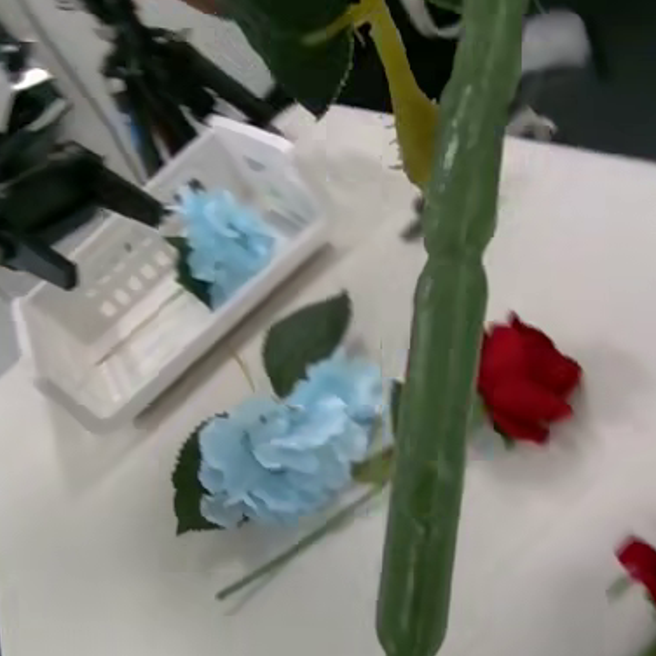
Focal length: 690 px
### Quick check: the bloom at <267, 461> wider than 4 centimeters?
Yes

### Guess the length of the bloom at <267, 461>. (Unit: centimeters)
16.5 centimeters

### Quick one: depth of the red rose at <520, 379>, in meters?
0.428 meters

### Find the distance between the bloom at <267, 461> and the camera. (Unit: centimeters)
52.1 centimeters

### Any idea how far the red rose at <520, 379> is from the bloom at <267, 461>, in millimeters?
201 millimeters

